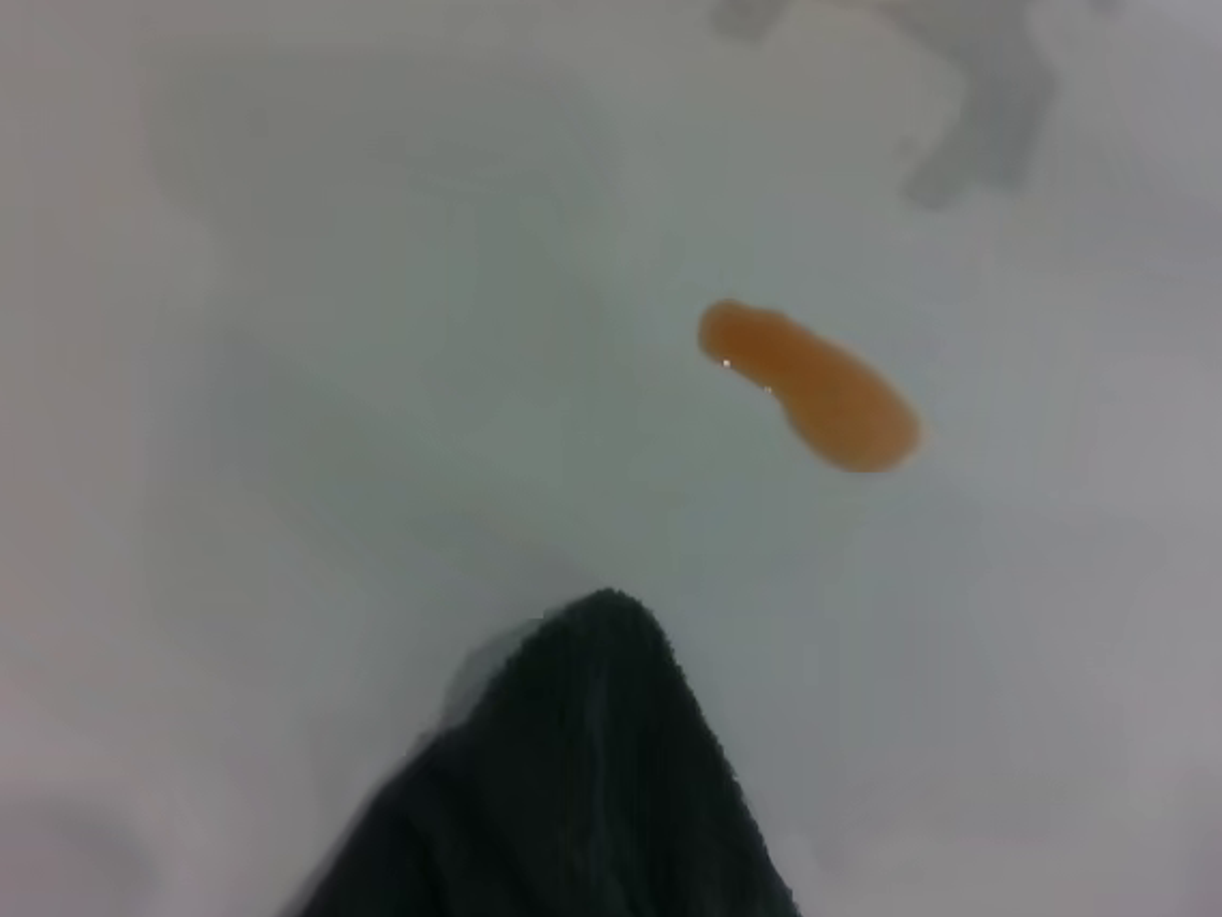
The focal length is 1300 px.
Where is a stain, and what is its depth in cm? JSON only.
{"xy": [806, 383], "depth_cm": 31.4}
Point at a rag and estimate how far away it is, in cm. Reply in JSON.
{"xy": [565, 812], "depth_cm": 22.4}
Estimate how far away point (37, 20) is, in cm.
29.6
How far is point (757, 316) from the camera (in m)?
0.317
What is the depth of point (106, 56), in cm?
29.7
